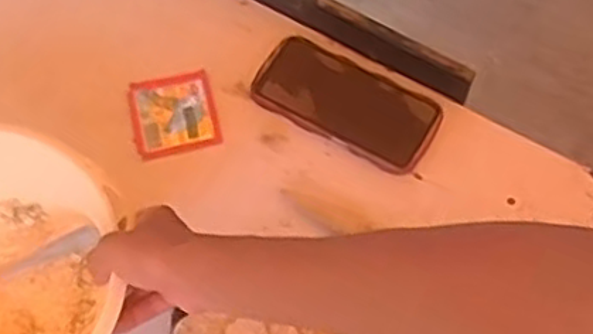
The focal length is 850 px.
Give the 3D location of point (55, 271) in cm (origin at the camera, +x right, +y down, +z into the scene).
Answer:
(-19.9, 8.6, 69.2)

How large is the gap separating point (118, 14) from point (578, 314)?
0.599 meters

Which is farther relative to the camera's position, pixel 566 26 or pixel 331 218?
pixel 566 26

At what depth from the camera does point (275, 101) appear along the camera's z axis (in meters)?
0.785

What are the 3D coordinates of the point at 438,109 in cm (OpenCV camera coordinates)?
(12.9, -5.2, 77.9)

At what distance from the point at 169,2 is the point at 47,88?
152 mm

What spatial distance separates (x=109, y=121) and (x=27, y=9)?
0.157m

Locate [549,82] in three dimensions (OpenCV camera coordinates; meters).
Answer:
(0.499, -0.166, 1.695)

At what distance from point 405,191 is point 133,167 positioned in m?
0.245

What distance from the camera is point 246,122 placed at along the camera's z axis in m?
0.784

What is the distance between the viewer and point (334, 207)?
0.739 metres

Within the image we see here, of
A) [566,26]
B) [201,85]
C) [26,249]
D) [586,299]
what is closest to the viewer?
[586,299]

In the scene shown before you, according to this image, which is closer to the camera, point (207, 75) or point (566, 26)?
point (207, 75)

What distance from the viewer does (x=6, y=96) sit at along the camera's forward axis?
2.561ft

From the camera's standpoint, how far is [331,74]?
2.599ft

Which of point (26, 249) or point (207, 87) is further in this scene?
point (207, 87)

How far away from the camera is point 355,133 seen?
762mm

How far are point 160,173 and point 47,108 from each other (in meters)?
0.127

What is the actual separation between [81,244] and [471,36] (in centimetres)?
117.6

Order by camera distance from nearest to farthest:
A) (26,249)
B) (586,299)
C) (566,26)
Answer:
1. (586,299)
2. (26,249)
3. (566,26)

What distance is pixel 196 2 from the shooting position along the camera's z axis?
33.41 inches

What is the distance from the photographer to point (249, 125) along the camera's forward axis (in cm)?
78.3

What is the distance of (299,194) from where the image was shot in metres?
0.746
